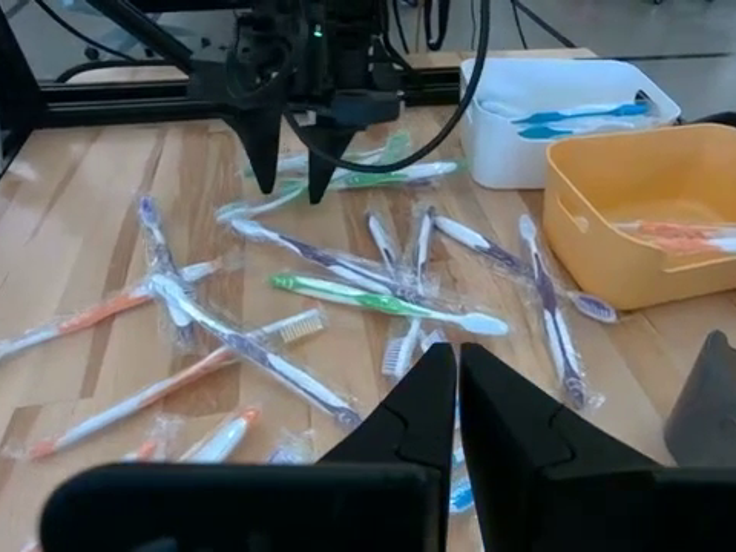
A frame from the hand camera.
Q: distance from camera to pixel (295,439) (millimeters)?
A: 299 millimeters
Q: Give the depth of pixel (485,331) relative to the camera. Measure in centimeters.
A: 33.8 centimeters
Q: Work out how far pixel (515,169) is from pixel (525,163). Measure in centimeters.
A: 1.0 centimeters
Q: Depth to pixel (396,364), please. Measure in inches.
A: 13.0 inches
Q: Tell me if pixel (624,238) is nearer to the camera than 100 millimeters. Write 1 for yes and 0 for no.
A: 0
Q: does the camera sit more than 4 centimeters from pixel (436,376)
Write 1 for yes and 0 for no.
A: 1
